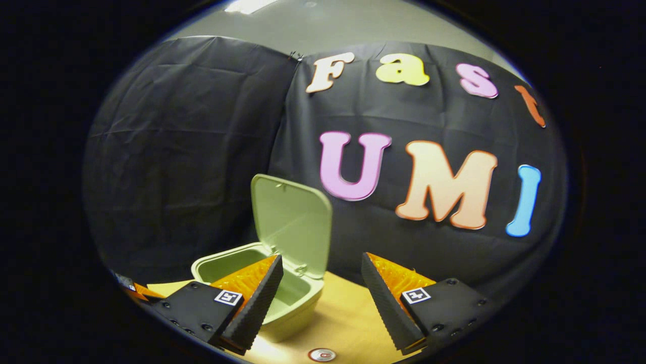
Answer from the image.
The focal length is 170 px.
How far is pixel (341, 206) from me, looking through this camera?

711 millimetres.

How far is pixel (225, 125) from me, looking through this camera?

681 millimetres.

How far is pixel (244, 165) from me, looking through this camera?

838 millimetres.

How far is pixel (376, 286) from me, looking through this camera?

96 millimetres.

